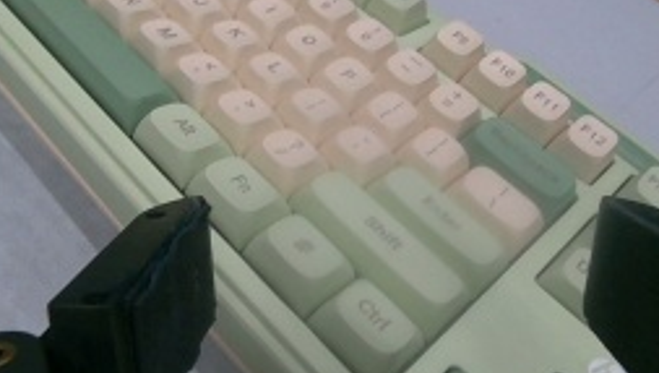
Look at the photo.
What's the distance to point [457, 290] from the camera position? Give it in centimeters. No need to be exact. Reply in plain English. Point [457, 290] appears at a camera distance of 14 centimeters.
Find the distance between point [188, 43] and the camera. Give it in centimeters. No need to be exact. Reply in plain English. Measured from the camera, point [188, 43] is 18 centimeters away.
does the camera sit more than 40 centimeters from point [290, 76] No.
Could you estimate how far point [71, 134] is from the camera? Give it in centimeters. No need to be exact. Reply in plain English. From the lens, point [71, 134] is about 16 centimeters away.
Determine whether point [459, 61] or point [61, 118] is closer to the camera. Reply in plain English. Of point [459, 61] and point [61, 118], the lower depth value goes to point [61, 118].
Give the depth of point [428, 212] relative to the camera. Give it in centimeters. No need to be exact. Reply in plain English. The camera is separated from point [428, 212] by 15 centimeters.
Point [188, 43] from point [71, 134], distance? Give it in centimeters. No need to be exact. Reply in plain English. Straight-line distance, point [188, 43] to point [71, 134]: 4 centimeters.
